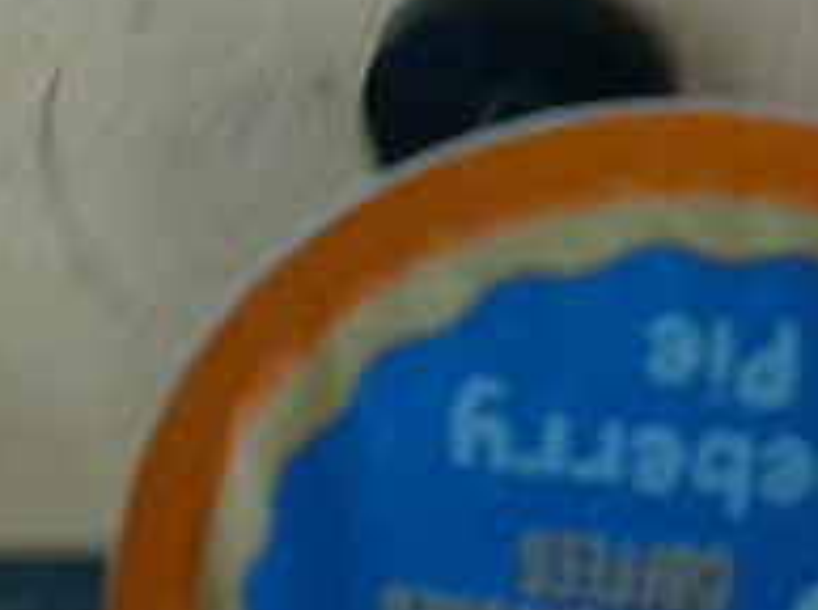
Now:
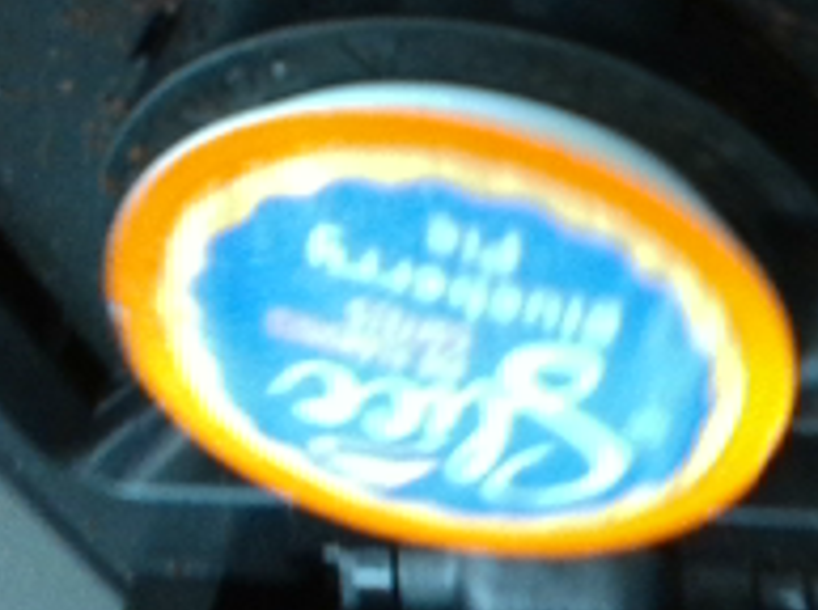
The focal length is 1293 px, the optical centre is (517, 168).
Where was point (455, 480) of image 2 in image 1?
out of view
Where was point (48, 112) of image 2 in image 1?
out of view
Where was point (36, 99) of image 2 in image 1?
out of view
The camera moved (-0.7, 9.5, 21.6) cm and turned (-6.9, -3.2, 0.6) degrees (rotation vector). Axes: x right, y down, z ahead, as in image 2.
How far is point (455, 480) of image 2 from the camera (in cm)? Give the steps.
Match in image 1: out of view, so can't triangulate
Depth ≈ 10.4 cm
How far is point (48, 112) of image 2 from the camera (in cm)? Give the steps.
Match in image 1: out of view, so can't triangulate
Depth ≈ 10.7 cm
